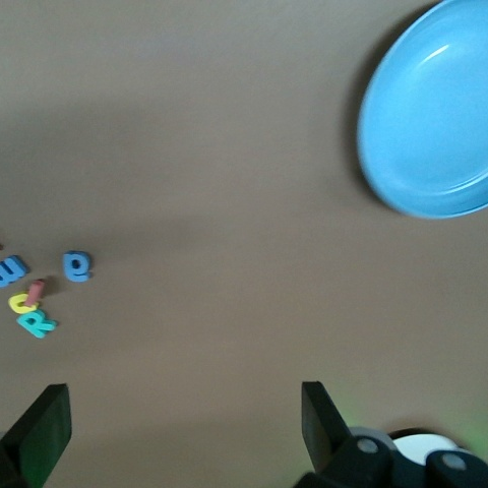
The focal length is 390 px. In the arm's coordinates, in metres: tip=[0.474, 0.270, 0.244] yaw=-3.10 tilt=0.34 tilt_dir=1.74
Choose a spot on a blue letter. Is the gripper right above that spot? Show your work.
Blue letter: pixel (10, 269)
Where the gripper would land: (187, 196)
Gap right in the picture ≈ -0.182 m
Gap up in the picture ≈ -0.069 m
Picture right, in the arm's axes = (cos(yaw), sin(yaw)) = (cos(-3.10), sin(-3.10)) = (-0.999, -0.042)
Picture up, in the arm's axes = (-sin(yaw), cos(yaw)) = (0.042, -0.999)
Move = gap right × picture right + gap up × picture up = -0.182 × (-0.999, -0.042) + (-0.069) × (0.042, -0.999) = (0.179, 0.077) m
New position = tip + move = (0.474, 0.270) + (0.179, 0.077) = (0.653, 0.347) m
Length of the move = √(0.179² + 0.077²) = 0.195 m
Lined up (within 0.02 m)? 0.195 ≥ 0.02, so no
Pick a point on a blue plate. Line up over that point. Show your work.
Blue plate: pixel (446, 131)
Where the gripper would land: (187, 196)
Gap right in the picture ≈ 0.251 m
Gap up in the picture ≈ 0.058 m
Picture right, in the arm's axes = (cos(yaw), sin(yaw)) = (cos(-3.10), sin(-3.10)) = (-0.999, -0.042)
Picture up, in the arm's axes = (-sin(yaw), cos(yaw)) = (0.042, -0.999)
Move = gap right × picture right + gap up × picture up = 0.251 × (-0.999, -0.042) + 0.058 × (0.042, -0.999) = (-0.248, -0.068) m
New position = tip + move = (0.474, 0.270) + (-0.248, -0.068) = (0.226, 0.202) m
Length of the move = √((-0.248)² + (-0.068)²) = 0.257 m
Lined up before the move (within 0.02 m)? 0.257 ≥ 0.02, so no
